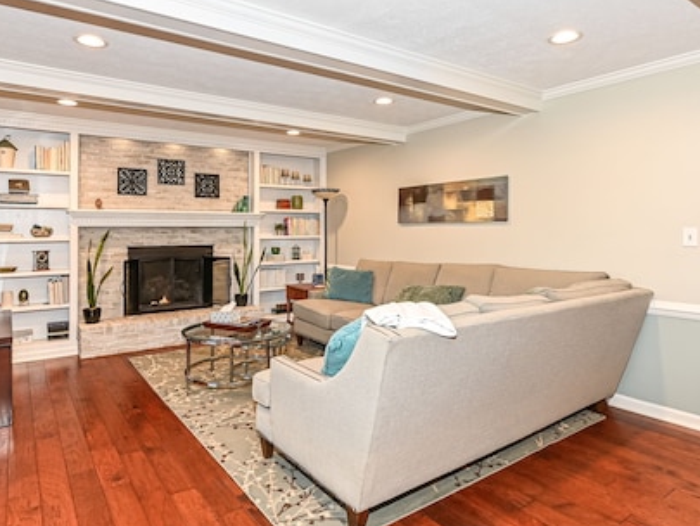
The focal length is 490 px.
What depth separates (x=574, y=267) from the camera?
13.2 feet

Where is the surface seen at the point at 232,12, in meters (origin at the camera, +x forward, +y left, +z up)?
(2.39, 0.59, 1.26)

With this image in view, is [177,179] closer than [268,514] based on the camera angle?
No

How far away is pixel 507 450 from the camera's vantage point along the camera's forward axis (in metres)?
3.07

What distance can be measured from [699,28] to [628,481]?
2.55 metres

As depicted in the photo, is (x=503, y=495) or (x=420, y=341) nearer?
(x=420, y=341)

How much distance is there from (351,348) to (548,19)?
2.06 meters

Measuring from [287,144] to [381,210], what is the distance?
1530 millimetres

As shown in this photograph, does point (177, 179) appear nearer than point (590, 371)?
No

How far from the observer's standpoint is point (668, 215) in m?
3.46

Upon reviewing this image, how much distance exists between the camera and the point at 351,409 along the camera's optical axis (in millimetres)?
2094

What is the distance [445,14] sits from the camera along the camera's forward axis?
2.56 meters

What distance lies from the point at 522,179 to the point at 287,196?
344 cm

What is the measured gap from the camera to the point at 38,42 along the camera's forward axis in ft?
9.35

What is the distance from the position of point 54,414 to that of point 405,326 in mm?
2891

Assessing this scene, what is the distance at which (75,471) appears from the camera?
2.76 meters

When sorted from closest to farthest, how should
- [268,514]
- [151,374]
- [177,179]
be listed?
[268,514] → [151,374] → [177,179]

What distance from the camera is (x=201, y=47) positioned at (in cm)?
272

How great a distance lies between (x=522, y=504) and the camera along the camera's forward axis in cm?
250

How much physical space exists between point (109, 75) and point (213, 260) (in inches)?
111

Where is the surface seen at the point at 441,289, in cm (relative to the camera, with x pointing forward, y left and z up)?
(456, -83, -23)

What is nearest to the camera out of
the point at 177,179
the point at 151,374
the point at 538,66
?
the point at 538,66

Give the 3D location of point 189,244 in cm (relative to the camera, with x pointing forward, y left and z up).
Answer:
(583, 191, 23)
